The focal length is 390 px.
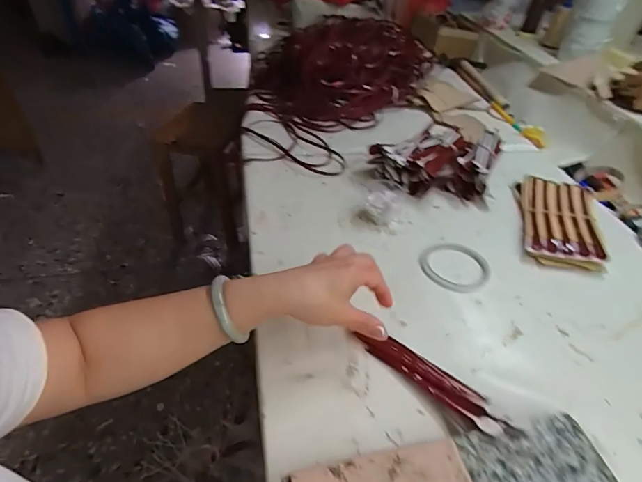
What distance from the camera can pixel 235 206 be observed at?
1.614 metres

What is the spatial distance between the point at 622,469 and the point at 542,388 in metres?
0.090

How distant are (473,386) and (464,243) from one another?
22.9 centimetres

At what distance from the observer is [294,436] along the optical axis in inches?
14.71

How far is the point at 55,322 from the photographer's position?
35.8 cm

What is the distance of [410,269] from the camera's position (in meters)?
0.547

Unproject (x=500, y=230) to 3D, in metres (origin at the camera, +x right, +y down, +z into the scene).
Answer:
(0.279, -0.016, 0.608)

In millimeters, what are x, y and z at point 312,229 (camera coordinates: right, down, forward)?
(-14, -18, 626)

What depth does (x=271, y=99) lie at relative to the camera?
3.140 ft

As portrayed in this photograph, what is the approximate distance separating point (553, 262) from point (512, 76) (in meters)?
0.747

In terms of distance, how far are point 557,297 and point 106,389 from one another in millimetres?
538

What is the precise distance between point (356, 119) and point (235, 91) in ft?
5.405

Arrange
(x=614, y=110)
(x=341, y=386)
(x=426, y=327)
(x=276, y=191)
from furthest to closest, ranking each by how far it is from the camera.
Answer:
(x=614, y=110)
(x=276, y=191)
(x=426, y=327)
(x=341, y=386)

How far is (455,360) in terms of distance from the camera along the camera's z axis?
17.36 inches

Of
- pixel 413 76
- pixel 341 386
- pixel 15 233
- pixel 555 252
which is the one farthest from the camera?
pixel 15 233

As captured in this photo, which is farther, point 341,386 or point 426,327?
point 426,327

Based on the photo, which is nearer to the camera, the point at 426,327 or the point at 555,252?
the point at 426,327

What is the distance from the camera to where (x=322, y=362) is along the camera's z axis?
1.428ft

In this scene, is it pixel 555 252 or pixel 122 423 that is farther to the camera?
pixel 122 423

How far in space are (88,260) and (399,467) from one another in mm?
1560

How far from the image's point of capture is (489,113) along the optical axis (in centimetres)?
94.7

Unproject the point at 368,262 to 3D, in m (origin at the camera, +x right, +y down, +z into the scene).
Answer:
(0.052, 0.024, 0.426)

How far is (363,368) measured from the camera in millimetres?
431
